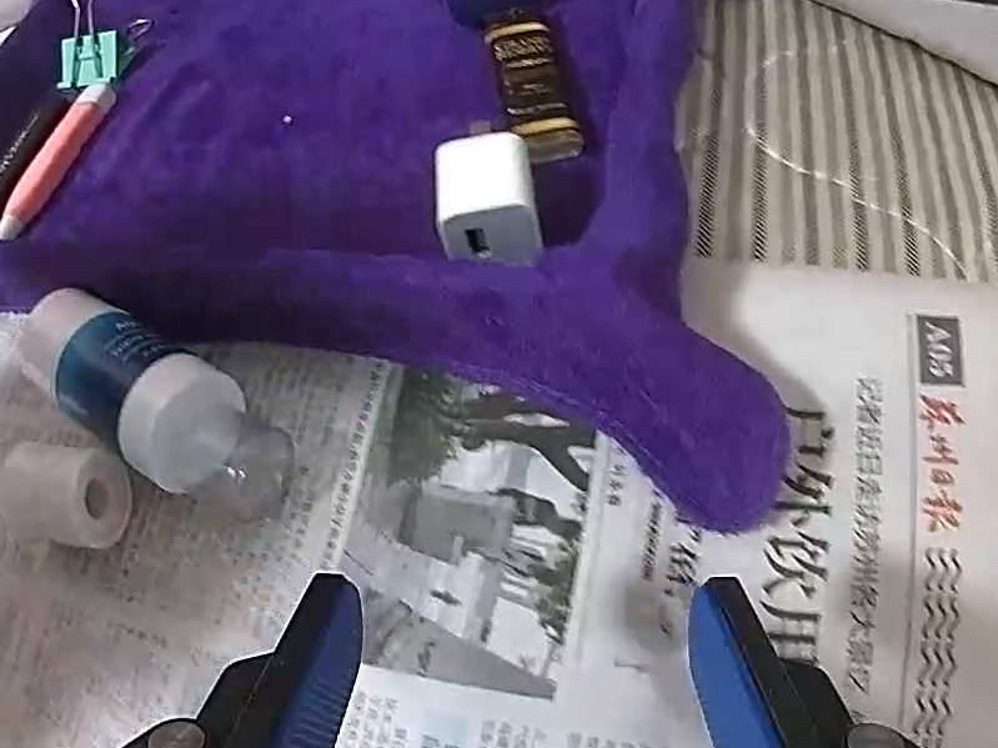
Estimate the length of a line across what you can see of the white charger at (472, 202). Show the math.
Actual size ≈ 2.6 cm
Edge pixels: (435, 208), (534, 194)
Size in the image = sqrt((534 - 435)^2 + (208 - 194)^2) = 100 px
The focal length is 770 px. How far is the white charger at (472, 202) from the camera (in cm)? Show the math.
Distance = focal length * actual size / size in the image = 770 * 2.6 / 100 = 20.0 cm
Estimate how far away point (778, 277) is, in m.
0.205
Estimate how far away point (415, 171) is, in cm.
24.2
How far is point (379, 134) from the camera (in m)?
0.253
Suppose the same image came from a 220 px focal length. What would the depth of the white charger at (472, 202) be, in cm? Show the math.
Distance = focal length * actual size / size in the image = 220 * 2.6 / 100 = 5.7 cm
